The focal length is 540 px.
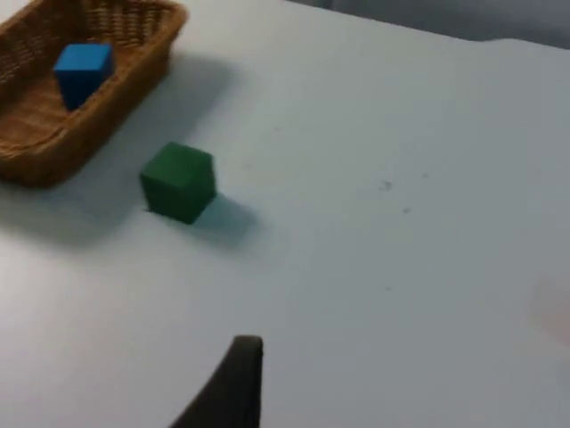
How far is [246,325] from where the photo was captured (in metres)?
0.447

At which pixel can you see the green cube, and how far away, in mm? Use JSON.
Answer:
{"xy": [180, 183], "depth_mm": 483}

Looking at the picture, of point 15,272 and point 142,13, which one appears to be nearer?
point 15,272

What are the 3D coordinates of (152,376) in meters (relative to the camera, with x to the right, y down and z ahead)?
(-0.101, 0.113, 0.418)

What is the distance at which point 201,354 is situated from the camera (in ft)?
1.411

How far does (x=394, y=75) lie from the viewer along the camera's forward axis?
678 mm

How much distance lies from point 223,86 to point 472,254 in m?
0.359

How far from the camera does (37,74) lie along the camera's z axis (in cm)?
67.1

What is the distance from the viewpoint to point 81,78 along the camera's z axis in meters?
0.582

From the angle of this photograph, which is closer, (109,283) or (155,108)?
(109,283)

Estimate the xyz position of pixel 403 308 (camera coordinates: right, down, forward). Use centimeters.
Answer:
(10.0, 6.6, 45.6)

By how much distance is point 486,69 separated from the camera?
68.3cm

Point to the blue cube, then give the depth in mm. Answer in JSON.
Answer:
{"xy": [83, 72], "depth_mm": 577}

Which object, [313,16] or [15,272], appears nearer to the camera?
[15,272]

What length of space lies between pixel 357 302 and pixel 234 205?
159mm

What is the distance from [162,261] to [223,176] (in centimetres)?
12.1

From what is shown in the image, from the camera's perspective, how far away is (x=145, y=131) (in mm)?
611

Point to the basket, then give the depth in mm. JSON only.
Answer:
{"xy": [134, 80], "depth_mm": 597}

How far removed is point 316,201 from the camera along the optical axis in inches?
21.17

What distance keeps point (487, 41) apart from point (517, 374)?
18.99 inches
